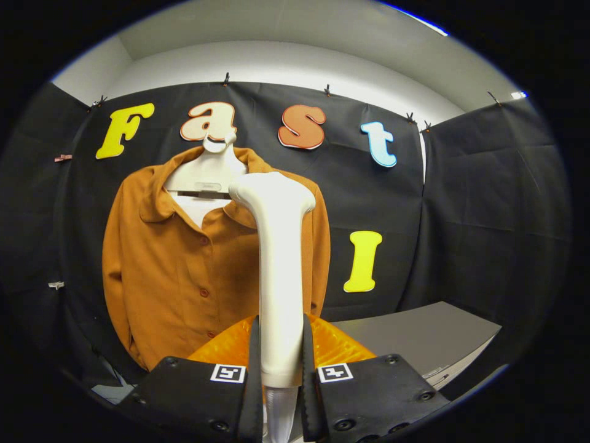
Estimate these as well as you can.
> Give me the depth of the orange-brown buttoned shirt at <174, 271>.
1. 27.6cm
2. 42.4cm
3. 65.2cm
4. 18.0cm
1
> How far away does the surface at <341, 149> sit from the point where this was shot?
1. 38.3cm
2. 18.3cm
3. 80.2cm
3
> Determine whether the white garment steamer at <278, 271> is positioned at a distance of less than 18cm from the camera.
1. Yes
2. No
1
> Find the distance between the surface at <324, 171> and the camera.
1. 79.3cm
2. 49.6cm
1
> How far is the surface at <217, 343> from me, looking through this camera?
1. 8.5cm
2. 2.6cm
3. 4.7cm
4. 1.4cm
1
> Guess how far the surface at <185, 239> is from the lens.
1. 28.4cm
2. 15.7cm
1
> How far away does the surface at <294, 360> sit from the point where this was shot?
1. 9.5cm
2. 5.0cm
1
